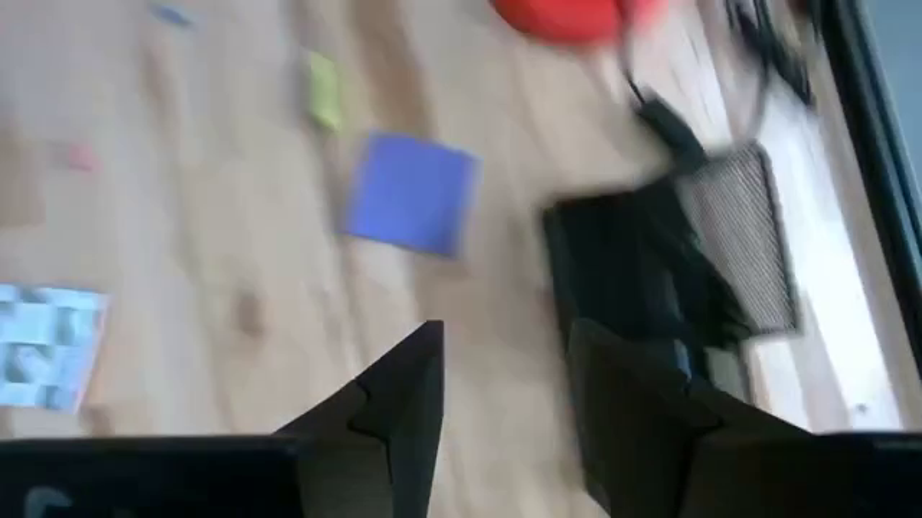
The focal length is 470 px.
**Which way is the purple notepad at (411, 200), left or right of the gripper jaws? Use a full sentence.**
To bring the tool in line with the purple notepad at (411, 200), nudge it left.

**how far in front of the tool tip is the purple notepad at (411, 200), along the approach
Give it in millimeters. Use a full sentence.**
Along where the gripper points, the separation between its tips and the purple notepad at (411, 200) is 225mm.

